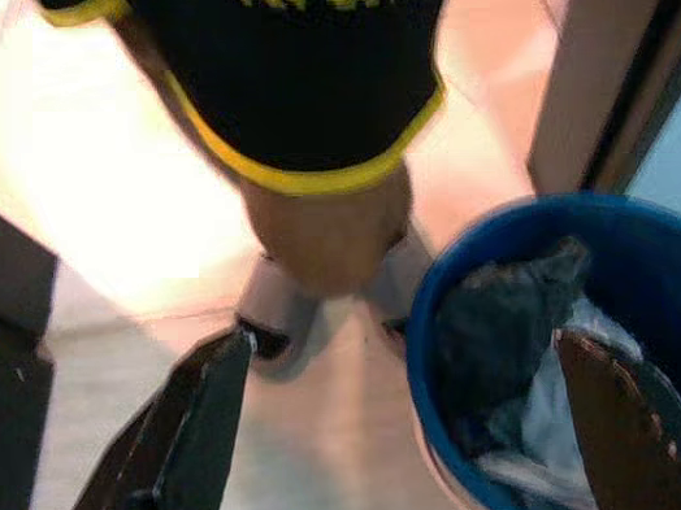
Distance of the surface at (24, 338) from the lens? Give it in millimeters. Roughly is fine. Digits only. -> 721
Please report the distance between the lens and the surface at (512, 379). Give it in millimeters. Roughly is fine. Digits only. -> 513
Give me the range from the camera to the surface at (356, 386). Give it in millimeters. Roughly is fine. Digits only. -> 686
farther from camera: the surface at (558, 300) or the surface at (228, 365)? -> surface at (558, 300)
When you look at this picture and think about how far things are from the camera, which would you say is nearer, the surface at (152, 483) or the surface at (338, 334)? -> surface at (152, 483)
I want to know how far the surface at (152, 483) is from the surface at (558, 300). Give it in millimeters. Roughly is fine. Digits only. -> 461
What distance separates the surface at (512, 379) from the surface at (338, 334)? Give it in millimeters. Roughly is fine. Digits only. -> 273
